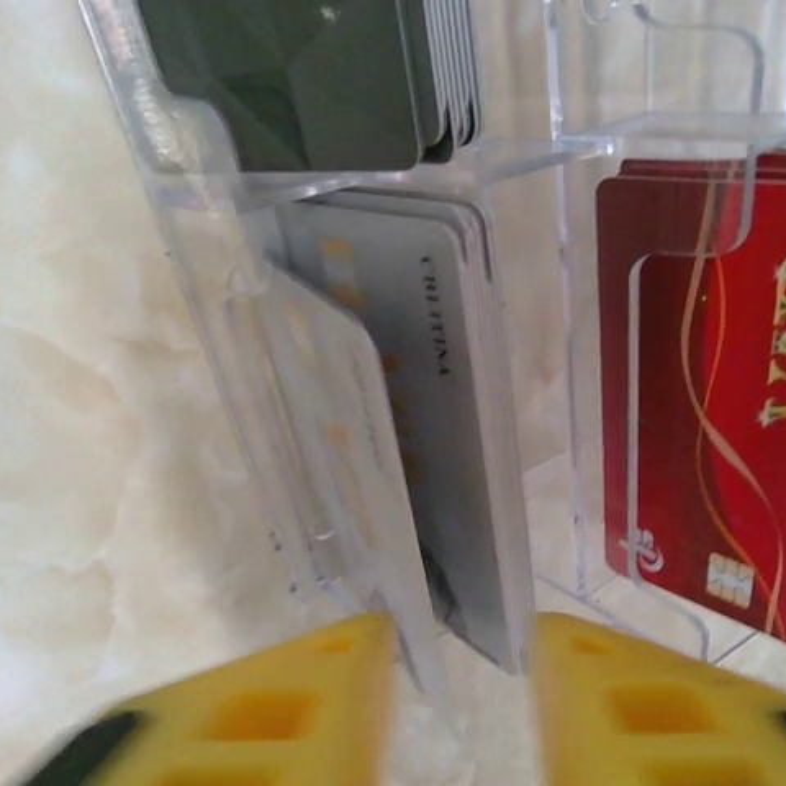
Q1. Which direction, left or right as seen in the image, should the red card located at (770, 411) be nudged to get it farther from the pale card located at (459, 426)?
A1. Right

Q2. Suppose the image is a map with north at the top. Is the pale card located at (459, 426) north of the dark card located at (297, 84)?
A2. No

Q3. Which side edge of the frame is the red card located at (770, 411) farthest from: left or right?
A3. Left

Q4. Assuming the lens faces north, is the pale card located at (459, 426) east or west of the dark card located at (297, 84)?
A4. East

